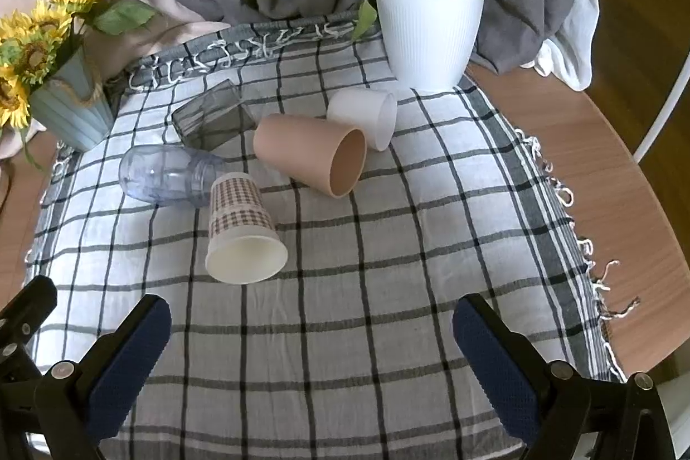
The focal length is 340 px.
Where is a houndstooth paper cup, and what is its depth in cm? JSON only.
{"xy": [242, 231], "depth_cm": 28.1}
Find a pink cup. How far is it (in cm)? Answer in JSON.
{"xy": [312, 158], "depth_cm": 32.0}
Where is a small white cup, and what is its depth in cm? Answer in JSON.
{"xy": [365, 116], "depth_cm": 34.6}
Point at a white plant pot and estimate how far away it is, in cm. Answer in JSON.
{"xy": [429, 38], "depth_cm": 36.2}
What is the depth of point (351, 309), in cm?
29.6
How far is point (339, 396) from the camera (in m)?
0.253
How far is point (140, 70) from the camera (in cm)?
54.5
